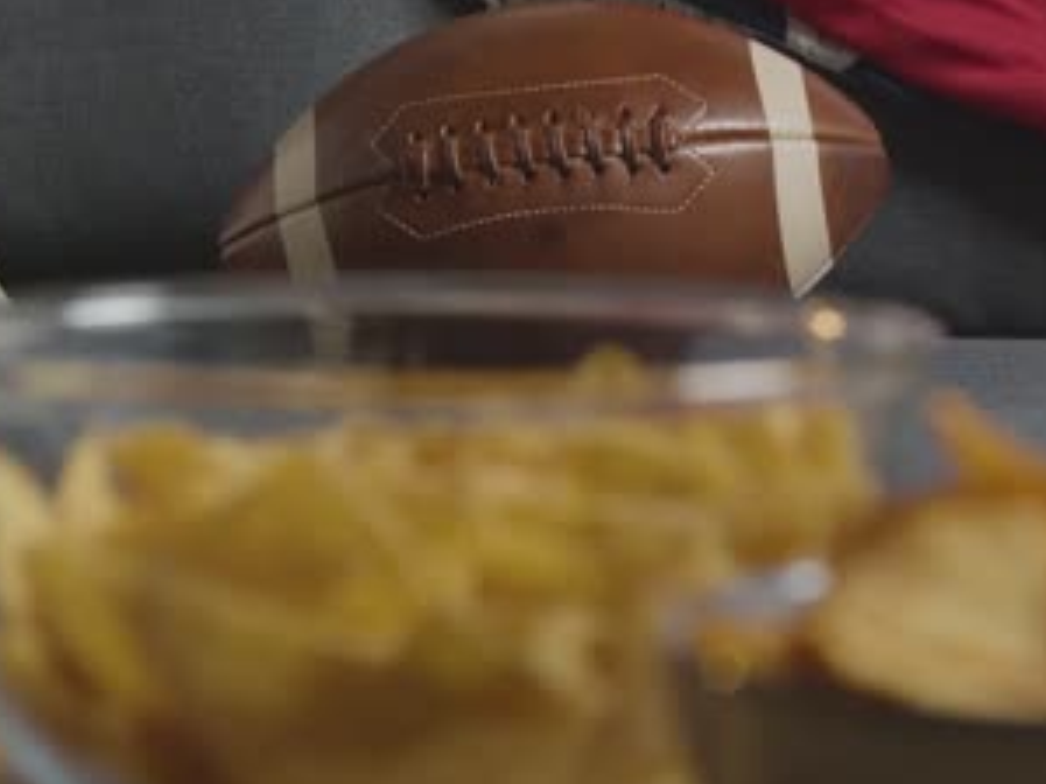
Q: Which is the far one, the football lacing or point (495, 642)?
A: the football lacing
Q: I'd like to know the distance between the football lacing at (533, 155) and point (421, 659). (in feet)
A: Looks like 2 feet.
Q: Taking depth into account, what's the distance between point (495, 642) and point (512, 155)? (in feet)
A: Somewhere around 2 feet.
